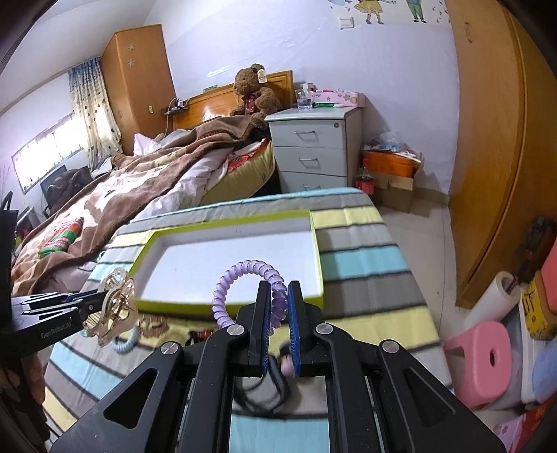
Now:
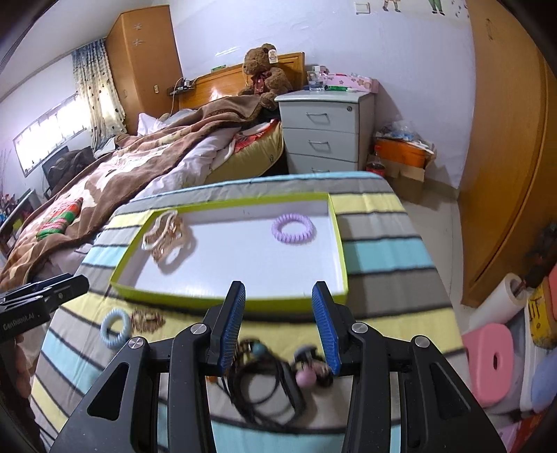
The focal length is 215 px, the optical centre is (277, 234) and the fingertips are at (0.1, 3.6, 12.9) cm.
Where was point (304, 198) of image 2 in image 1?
[289, 216]
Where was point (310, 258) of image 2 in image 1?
[295, 268]
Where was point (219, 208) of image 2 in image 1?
[214, 228]
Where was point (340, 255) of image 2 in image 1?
[318, 265]
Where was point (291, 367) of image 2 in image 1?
[277, 359]
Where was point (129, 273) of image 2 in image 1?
[135, 287]
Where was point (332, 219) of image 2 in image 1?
[313, 233]
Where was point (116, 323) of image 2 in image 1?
[124, 331]
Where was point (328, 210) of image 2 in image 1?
[310, 226]
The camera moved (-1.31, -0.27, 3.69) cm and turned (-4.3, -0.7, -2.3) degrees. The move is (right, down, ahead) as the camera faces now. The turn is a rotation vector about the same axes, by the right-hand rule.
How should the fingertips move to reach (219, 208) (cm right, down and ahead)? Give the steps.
Match in image 1: (214, 228)
Lens distortion: small
Corrected for the turn = (214, 228) rotated by (4.3, 0.7, 2.3) degrees = (217, 209)
Disparity in x = 217 - 219 = -2 px, too small to triangulate
Estimated depth ≈ 30.2 cm
Right of the camera ≈ -8.4 cm
Down from the camera ≈ -3.7 cm
Offset = (right, down, depth) - fingertips = (-8.4, -3.7, 30.2) - (0.1, 3.6, 12.9) = (-8.5, -7.3, 17.3) cm
Between the fingers? no
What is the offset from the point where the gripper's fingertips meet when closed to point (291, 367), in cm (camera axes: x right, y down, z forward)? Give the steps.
Match in image 1: (277, 359)
Lens distortion: significant, but it mostly cancels in the depth
Corrected for the turn = (277, 359) rotated by (4.3, 0.7, 2.3) degrees = (275, 338)
Disparity in y = 338 - 367 = -29 px
Pixels from centre = 338 - 234 = 104 px
Depth = (focal length · move down - pixels from centre · move ahead) / disparity = (215 · (-0.27) - 104 · 3.69) / (-29) = (-58.05 - 383.76) / (-29) = -441.81 / (-29) = 15.2 cm
Right of the camera ≈ 1.2 cm
Down from the camera ≈ 10.9 cm
Offset = (right, down, depth) - fingertips = (1.2, 10.9, 15.2) - (0.1, 3.6, 12.9) = (1.1, 7.3, 2.3) cm
Between the fingers? no
